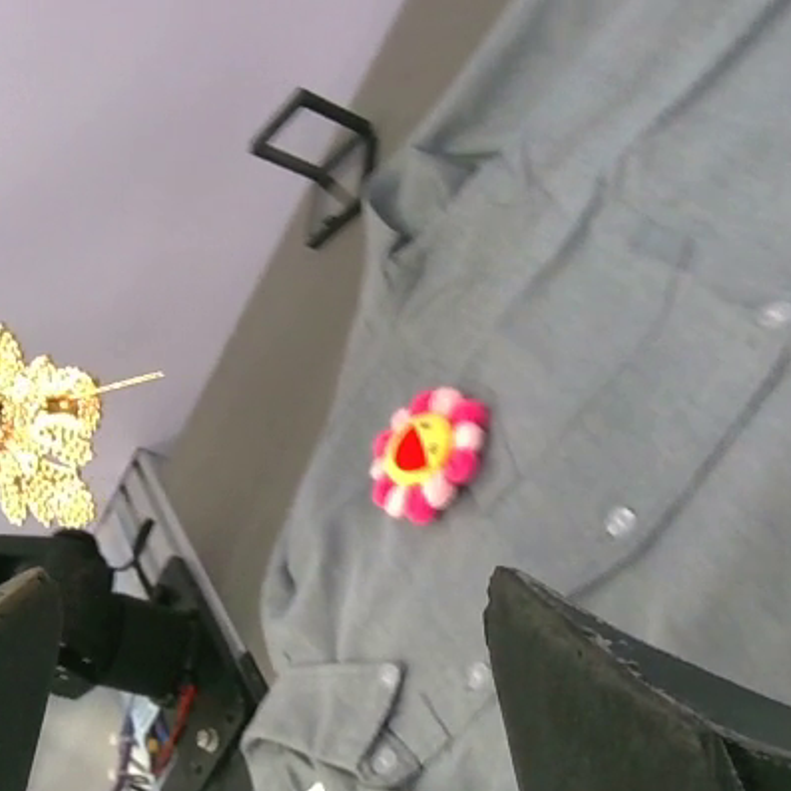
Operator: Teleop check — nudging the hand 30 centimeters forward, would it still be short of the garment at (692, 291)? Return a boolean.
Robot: false
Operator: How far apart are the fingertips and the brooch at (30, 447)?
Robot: approximately 5.1 centimeters
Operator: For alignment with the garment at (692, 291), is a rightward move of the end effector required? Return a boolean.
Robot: true
